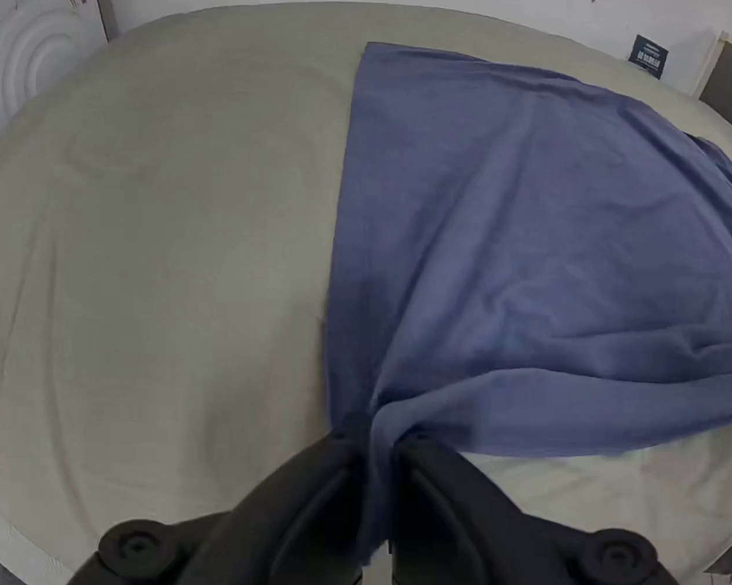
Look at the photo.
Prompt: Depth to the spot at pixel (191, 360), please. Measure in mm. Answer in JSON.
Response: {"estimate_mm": 153}

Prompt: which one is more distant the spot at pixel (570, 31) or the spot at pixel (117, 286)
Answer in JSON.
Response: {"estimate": "spot at pixel (570, 31)"}

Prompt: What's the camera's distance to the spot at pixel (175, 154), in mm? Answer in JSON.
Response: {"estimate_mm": 234}

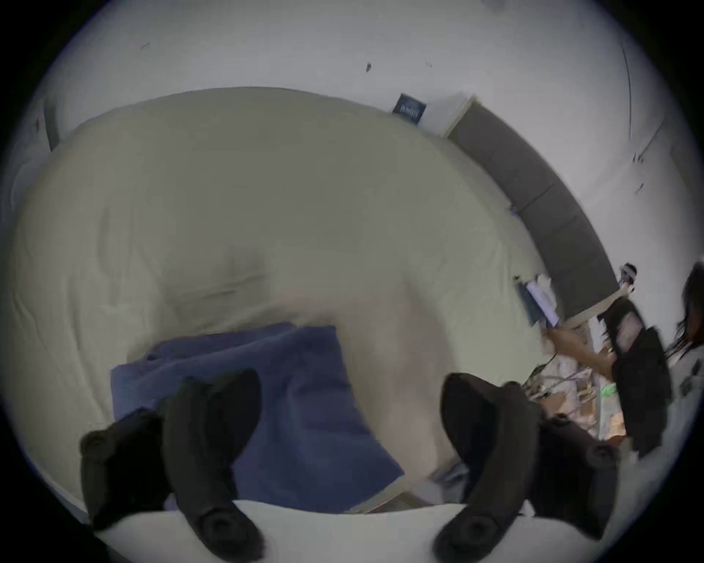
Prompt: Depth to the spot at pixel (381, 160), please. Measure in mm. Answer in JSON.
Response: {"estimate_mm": 429}

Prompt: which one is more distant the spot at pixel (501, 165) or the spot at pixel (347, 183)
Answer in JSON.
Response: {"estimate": "spot at pixel (501, 165)"}

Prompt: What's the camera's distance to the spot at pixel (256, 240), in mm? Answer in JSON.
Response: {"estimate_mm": 219}

